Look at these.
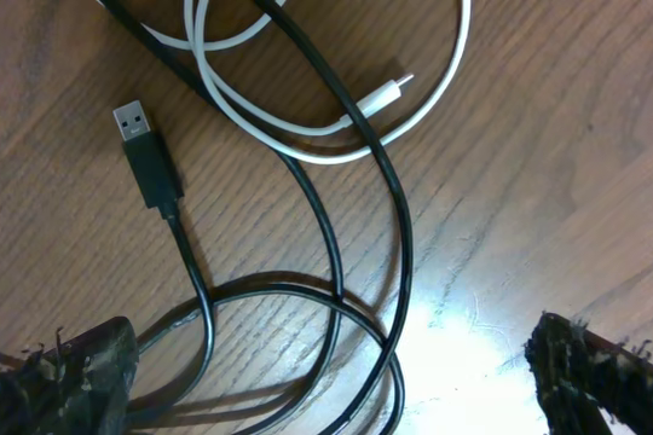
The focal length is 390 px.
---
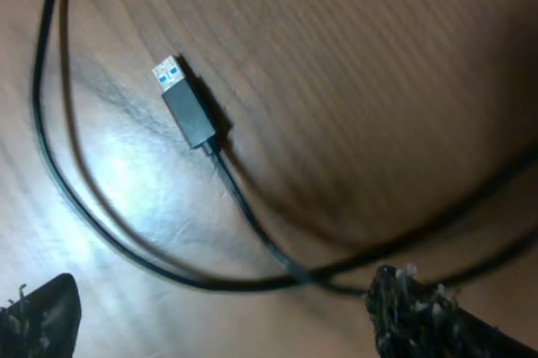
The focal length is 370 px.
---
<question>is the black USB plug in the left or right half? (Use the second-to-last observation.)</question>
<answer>left</answer>
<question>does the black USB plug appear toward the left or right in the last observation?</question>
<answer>left</answer>
